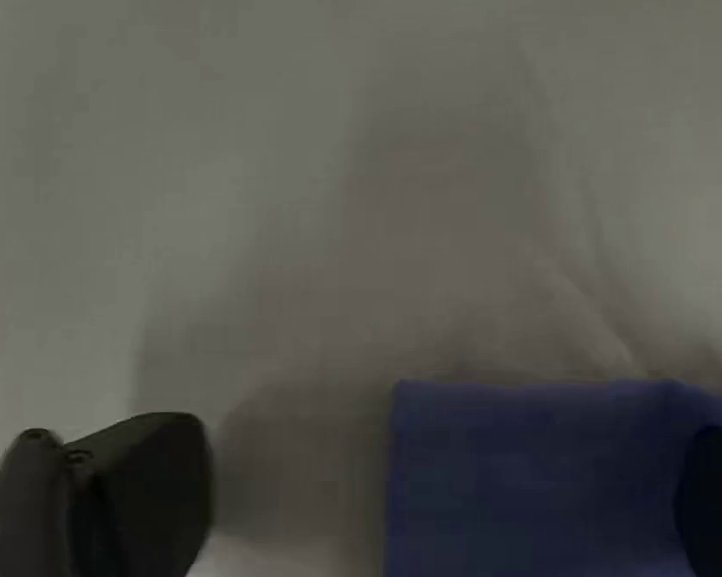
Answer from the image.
[INFO] deeper of the point at 68,245 and the point at 530,189: The point at 68,245
[INFO] more remote of the point at 189,153 and the point at 612,154: The point at 189,153
[INFO] the point at 181,407 range from camera: 0.119 m
[INFO] the point at 112,154 observed depth: 0.148 m
[INFO] the point at 543,259 camera range: 0.112 m
